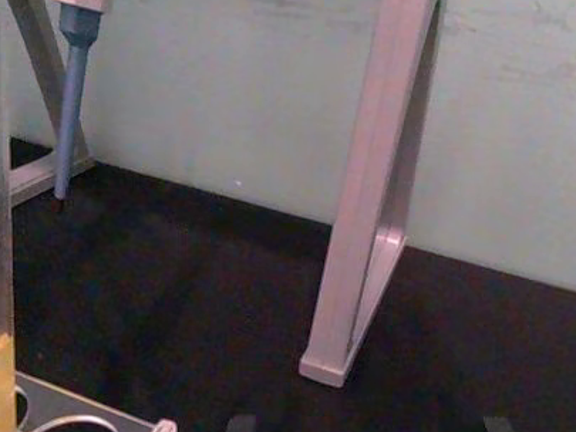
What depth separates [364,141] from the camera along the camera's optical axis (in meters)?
0.27

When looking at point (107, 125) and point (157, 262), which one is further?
point (107, 125)

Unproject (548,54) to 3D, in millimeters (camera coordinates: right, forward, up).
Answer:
(170, 357, 106)

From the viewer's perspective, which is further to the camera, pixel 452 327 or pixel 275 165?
pixel 275 165

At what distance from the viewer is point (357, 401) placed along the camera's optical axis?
29.3cm

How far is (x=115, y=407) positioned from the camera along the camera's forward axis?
0.28m

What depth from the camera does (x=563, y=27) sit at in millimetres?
347

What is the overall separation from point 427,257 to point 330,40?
0.18m

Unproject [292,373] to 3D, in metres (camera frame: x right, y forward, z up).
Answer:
(0.003, 0.309, -0.088)

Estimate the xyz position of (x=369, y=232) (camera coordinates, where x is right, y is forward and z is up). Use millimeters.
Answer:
(41, 276, -8)

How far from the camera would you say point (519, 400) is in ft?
0.99

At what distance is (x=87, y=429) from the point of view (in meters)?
0.26

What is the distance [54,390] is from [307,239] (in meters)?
0.27

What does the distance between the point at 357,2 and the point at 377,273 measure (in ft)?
0.61

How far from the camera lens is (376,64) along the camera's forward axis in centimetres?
25.9

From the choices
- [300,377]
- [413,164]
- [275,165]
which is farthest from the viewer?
[275,165]

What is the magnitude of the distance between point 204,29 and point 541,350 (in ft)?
1.10

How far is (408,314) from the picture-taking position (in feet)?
1.19

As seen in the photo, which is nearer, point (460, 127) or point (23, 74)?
point (460, 127)

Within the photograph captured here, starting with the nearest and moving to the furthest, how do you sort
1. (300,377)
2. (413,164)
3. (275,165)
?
(300,377) < (413,164) < (275,165)

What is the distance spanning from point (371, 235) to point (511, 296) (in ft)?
0.57

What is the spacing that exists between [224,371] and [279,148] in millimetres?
209

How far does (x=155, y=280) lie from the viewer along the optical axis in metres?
0.38
